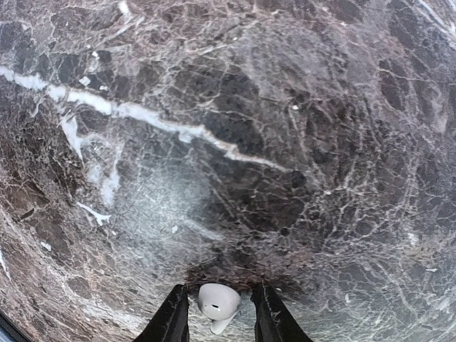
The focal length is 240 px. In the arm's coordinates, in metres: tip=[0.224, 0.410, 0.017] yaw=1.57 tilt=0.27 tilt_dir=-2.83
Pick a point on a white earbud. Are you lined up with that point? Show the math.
White earbud: pixel (219, 301)
Spot straight below the gripper: (222, 295)
Error right in the image ≈ 0.000 m
Error up in the image ≈ 0.003 m
Image right, in the arm's axes = (cos(yaw), sin(yaw)) = (cos(1.57), sin(1.57)) = (0.001, 1.000)
Image up, in the arm's axes = (-sin(yaw), cos(yaw)) = (-1.000, 0.001)
Move = error right × image right + error up × image up = 0.000 × (0.001, 1.000) + 0.003 × (-1.000, 0.001) = (-0.003, 0.000) m
Target = tip + move = (0.224, 0.410) + (-0.003, 0.000) = (0.221, 0.410) m
Length of the move = √((-0.003)² + 0.000²) = 0.003 m
Lined up (within 0.02 m)? 0.003 < 0.02, so yes
